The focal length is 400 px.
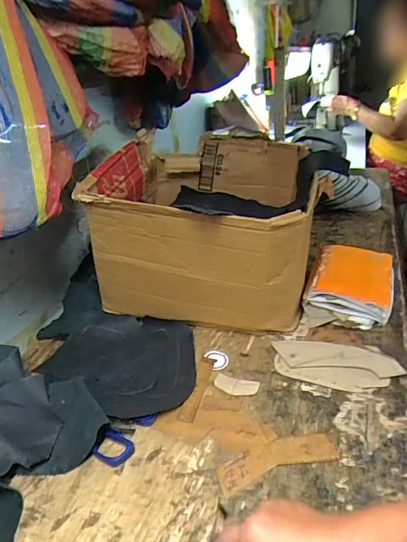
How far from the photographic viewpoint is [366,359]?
1.940ft

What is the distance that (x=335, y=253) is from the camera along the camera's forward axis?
800 millimetres

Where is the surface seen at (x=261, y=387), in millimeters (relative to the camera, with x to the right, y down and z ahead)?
(83, 167, 573)

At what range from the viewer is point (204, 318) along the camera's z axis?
2.169 ft

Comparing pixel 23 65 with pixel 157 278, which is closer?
pixel 23 65

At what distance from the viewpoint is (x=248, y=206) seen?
0.83 m

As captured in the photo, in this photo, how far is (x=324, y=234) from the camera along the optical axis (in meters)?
0.98

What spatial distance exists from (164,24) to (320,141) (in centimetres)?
73.7

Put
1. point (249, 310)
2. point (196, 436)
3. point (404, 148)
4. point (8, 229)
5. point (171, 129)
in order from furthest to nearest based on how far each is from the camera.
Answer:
point (404, 148), point (171, 129), point (249, 310), point (196, 436), point (8, 229)

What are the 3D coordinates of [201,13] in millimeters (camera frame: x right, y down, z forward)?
(-3, -411, 641)

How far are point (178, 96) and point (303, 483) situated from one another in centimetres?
76.4

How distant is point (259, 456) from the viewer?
1.560 feet

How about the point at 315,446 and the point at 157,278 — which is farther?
the point at 157,278

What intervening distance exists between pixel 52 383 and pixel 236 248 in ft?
1.12

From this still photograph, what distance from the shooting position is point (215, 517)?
42.0 cm

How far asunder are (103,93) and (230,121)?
0.80 metres

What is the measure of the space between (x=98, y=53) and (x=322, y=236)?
626 mm

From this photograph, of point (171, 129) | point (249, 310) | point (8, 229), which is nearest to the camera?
point (8, 229)

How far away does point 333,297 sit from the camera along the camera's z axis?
26.21 inches

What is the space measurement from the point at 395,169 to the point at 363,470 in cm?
139.7

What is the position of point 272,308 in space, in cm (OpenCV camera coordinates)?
(10.8, 5.9, 62.8)

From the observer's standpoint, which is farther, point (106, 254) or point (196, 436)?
point (106, 254)

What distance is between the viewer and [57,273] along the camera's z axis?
775 mm
